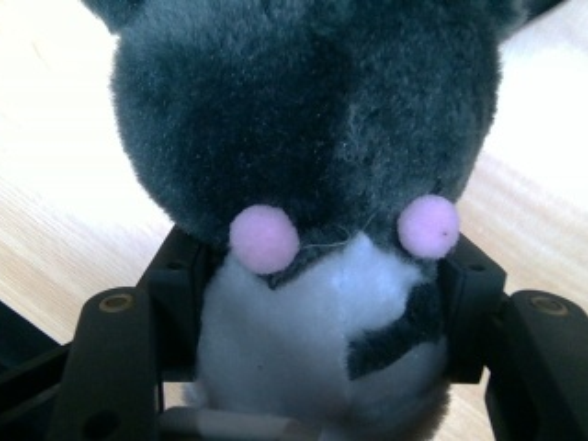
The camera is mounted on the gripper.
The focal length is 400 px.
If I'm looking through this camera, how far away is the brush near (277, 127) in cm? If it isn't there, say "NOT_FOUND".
NOT_FOUND
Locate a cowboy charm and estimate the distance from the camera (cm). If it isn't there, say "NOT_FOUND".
NOT_FOUND
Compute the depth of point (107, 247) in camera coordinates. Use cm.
I'd estimate 21.8 cm.
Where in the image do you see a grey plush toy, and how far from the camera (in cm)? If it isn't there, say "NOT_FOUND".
(304, 111), 5.9 cm
